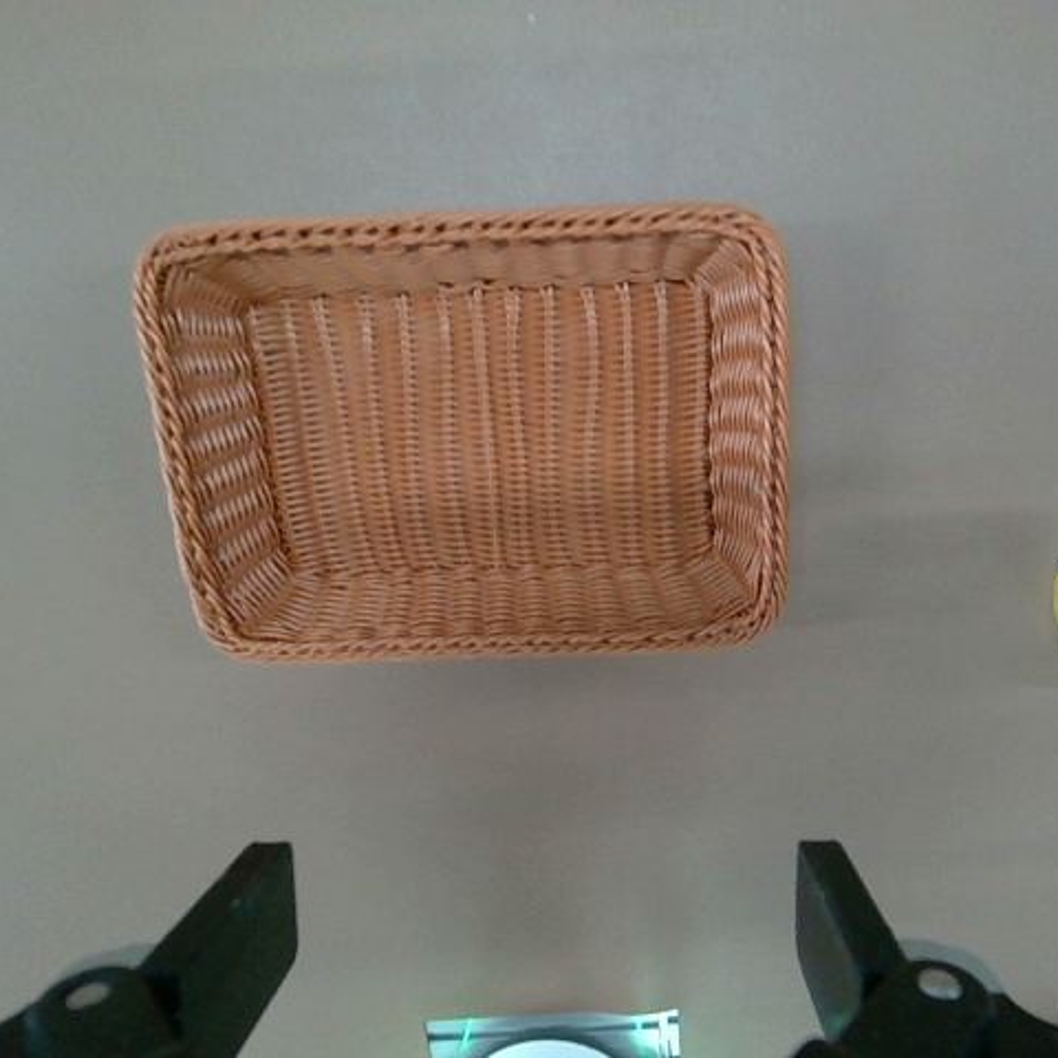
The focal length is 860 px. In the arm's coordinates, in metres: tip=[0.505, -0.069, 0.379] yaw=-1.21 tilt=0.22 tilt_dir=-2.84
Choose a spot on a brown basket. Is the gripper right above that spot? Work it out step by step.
Brown basket: pixel (455, 430)
Where the gripper would land: (592, 455)
Offset right in the image ≈ -0.083 m
Offset up in the image ≈ 0.016 m
Image right, in the arm's axes = (cos(yaw), sin(yaw)) = (cos(-1.21), sin(-1.21)) = (0.353, -0.936)
Image up, in the arm's axes = (-sin(yaw), cos(yaw)) = (0.936, 0.353)
Move = offset right × image right + offset up × image up = -0.083 × (0.353, -0.936) + 0.016 × (0.936, 0.353) = (-0.014, 0.083) m
Goal = tip + move = (0.505, -0.069) + (-0.014, 0.083) = (0.491, 0.014) m
Length of the move = √((-0.014)² + 0.083²) = 0.084 m
Lined up (within 0.02 m)? 0.084 ≥ 0.02, so no
